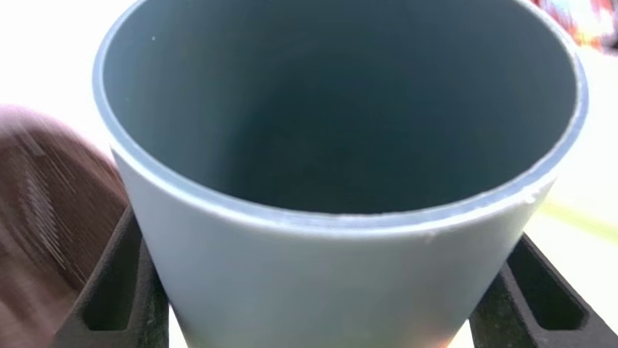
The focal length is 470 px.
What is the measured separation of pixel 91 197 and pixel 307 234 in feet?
0.819

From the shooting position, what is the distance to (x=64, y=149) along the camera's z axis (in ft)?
0.925

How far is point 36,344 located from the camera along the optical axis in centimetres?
26.7

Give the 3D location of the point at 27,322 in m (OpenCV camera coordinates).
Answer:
(-0.181, 0.096, 0.281)

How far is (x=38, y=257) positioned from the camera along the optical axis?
31.7 cm

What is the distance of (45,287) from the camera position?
0.307 m

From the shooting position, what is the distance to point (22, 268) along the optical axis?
311 mm

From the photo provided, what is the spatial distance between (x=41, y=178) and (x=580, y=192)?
427 mm

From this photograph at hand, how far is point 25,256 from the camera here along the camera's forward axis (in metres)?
0.312

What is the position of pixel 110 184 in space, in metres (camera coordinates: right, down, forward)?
(-0.109, 0.006, 0.249)

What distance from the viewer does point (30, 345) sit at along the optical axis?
0.266 metres

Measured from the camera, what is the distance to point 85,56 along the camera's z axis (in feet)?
1.050

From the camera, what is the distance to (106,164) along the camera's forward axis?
266 millimetres

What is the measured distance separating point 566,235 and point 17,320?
389 mm

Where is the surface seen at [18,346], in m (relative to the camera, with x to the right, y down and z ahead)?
(-0.178, 0.105, 0.265)
